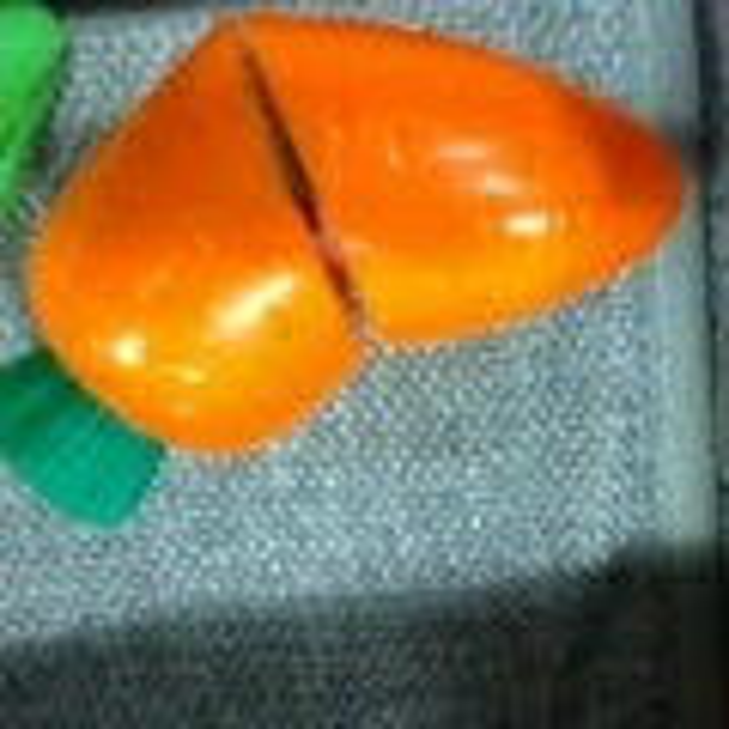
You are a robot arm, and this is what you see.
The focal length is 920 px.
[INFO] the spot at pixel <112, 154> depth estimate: 3.5 inches
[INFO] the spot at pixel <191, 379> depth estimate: 3.5 inches
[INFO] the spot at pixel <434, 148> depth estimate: 3.3 inches
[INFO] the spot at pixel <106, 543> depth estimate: 4.9 inches
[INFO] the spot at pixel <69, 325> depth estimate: 3.5 inches
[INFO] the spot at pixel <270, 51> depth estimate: 3.3 inches
